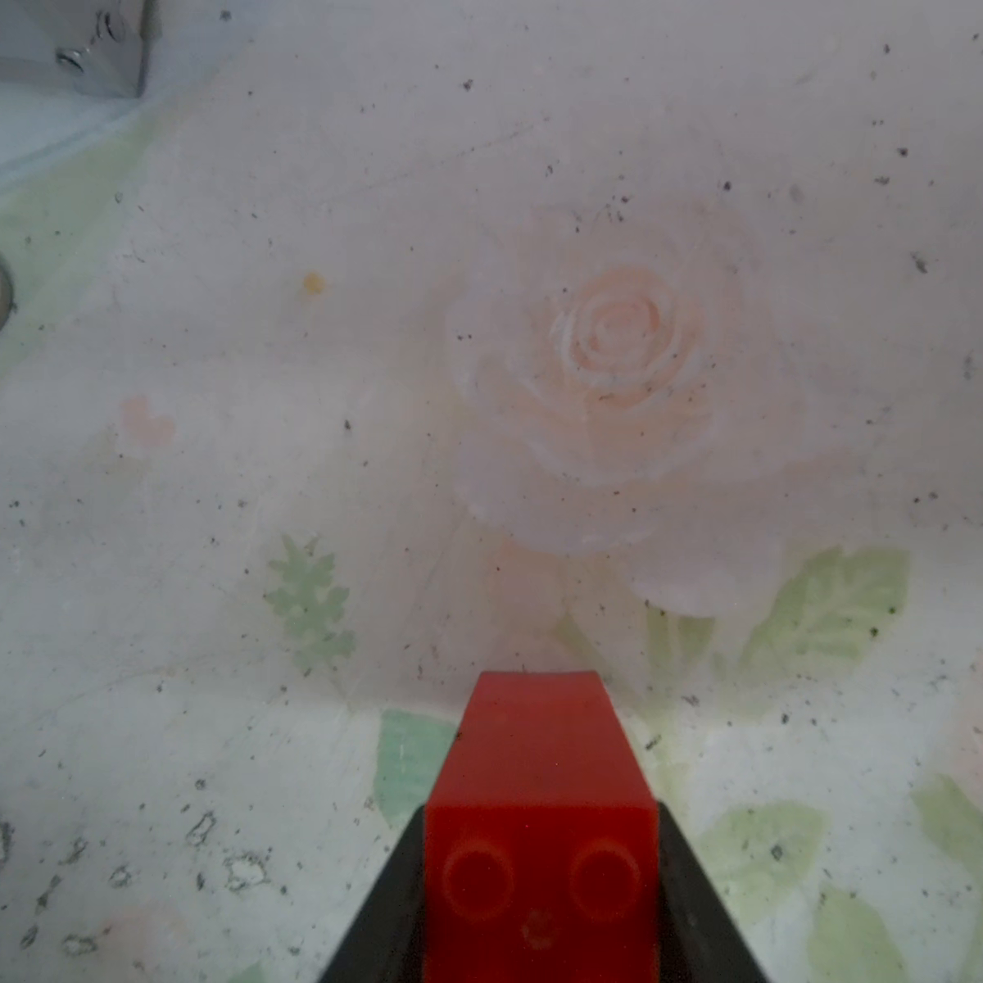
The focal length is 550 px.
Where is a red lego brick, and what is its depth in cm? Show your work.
Pixel: (542, 821)
Edges: (425, 827), (657, 827)
Size in pixels = 657 - 425 = 232 px
True size ≈ 3.2 cm
Distance from the camera = focal length * true size / size in pixels = 550 * 3.2 / 232 = 7.6 cm
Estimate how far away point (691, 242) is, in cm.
15.8
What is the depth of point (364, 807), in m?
0.15
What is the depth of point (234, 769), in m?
0.15
